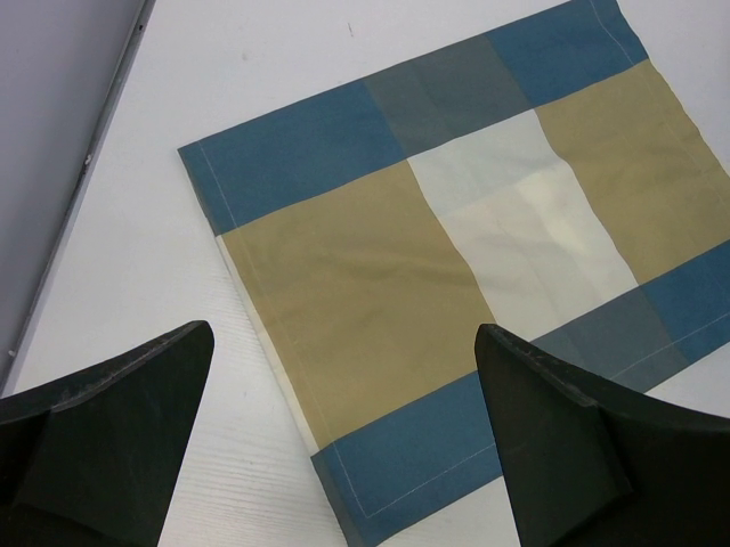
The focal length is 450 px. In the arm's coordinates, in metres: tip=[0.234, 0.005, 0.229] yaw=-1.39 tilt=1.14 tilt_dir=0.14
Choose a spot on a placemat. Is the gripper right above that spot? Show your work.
Placemat: pixel (456, 251)
Spot straight below the gripper: (332, 369)
Offset right in the picture ≈ 0.106 m
Offset up in the picture ≈ 0.101 m
Picture right, in the arm's axes = (cos(yaw), sin(yaw)) = (cos(-1.39), sin(-1.39)) = (0.180, -0.984)
Picture up, in the arm's axes = (-sin(yaw), cos(yaw)) = (0.984, 0.180)
Move = offset right × picture right + offset up × picture up = 0.106 × (0.180, -0.984) + 0.101 × (0.984, 0.180) = (0.118, -0.086) m
Goal = tip + move = (0.234, 0.005) + (0.118, -0.086) = (0.352, -0.081) m
Distance to move = √(0.118² + (-0.086)²) = 0.146 m
Lined up (within 0.02 m)? 0.146 ≥ 0.02, so no
